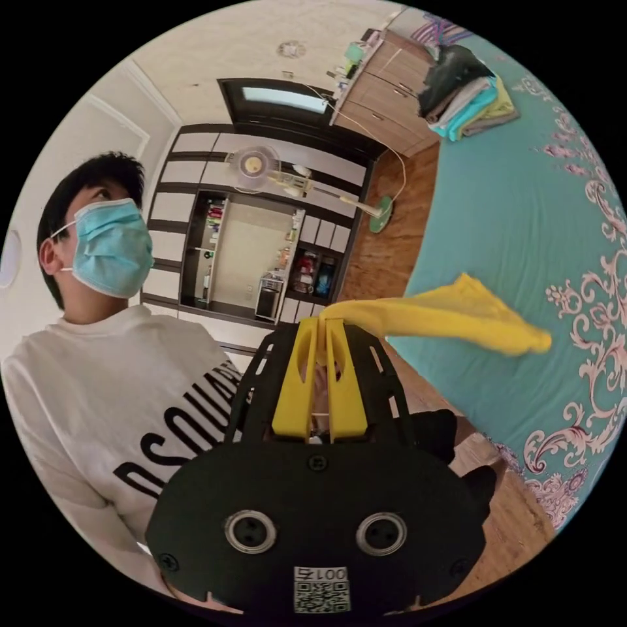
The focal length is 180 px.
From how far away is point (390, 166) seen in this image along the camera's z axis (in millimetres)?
1884

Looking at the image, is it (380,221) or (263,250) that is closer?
(380,221)

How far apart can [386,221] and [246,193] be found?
2.00 metres

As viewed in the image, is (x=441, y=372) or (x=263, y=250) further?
(x=263, y=250)

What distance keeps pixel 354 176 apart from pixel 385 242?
4.669ft

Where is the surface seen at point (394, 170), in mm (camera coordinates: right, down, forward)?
(1069, -1991, 1810)

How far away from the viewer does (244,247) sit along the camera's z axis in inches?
111.18

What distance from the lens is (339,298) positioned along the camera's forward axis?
2.79 meters

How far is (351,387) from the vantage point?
7.3 centimetres

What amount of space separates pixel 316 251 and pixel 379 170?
168.4cm

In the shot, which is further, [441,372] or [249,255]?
[249,255]

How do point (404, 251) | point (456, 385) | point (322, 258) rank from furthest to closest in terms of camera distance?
point (322, 258) → point (404, 251) → point (456, 385)

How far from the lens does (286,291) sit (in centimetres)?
284.4

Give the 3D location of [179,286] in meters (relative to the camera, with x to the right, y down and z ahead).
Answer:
(-2.093, -0.536, 2.407)

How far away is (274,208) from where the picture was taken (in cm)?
257.4

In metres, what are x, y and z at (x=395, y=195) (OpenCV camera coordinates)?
(0.976, -1.488, 1.767)

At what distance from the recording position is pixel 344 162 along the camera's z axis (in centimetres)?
218.8

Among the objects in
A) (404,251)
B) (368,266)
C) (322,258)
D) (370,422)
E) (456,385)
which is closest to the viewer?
(370,422)

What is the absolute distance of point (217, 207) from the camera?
2.42 metres

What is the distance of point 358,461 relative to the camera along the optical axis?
4.4cm

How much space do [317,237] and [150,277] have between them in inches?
109.13

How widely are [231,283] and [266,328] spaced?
1044 millimetres

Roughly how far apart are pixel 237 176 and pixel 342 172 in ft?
5.90
